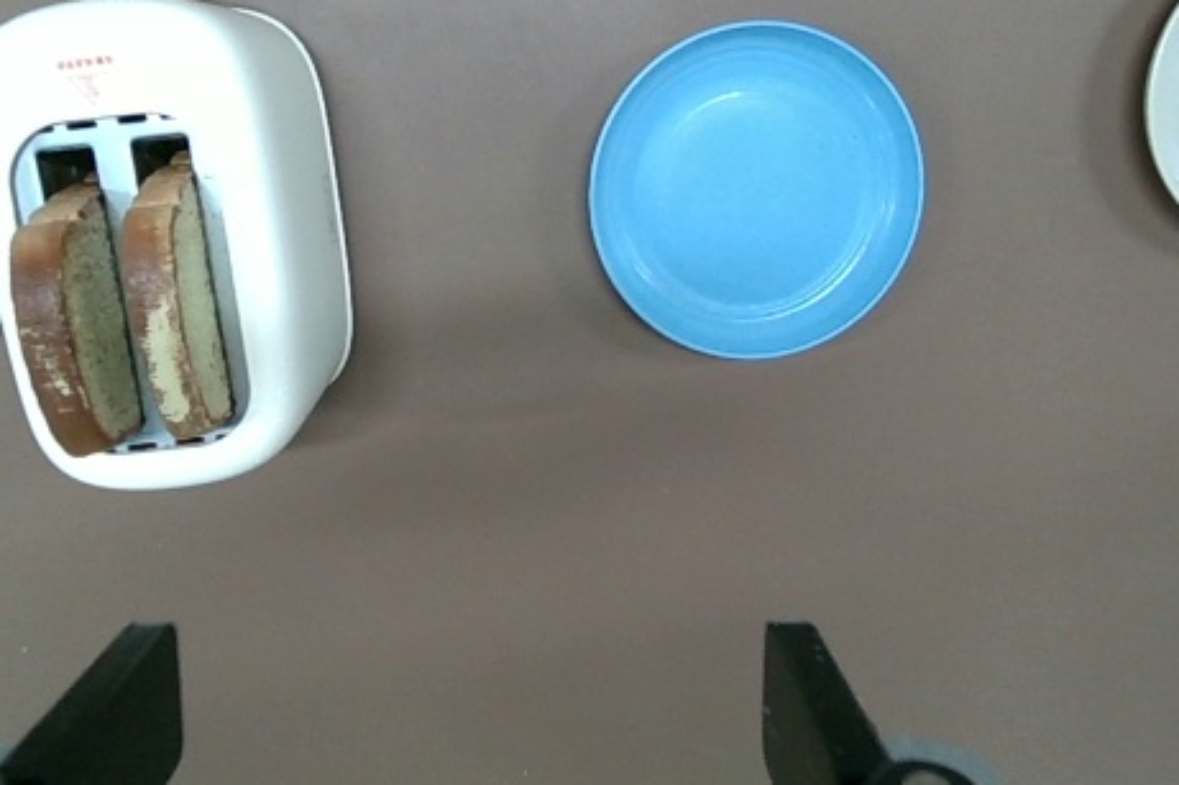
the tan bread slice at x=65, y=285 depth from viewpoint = 382 millimetres
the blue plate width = 196 millimetres
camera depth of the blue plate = 594 millimetres
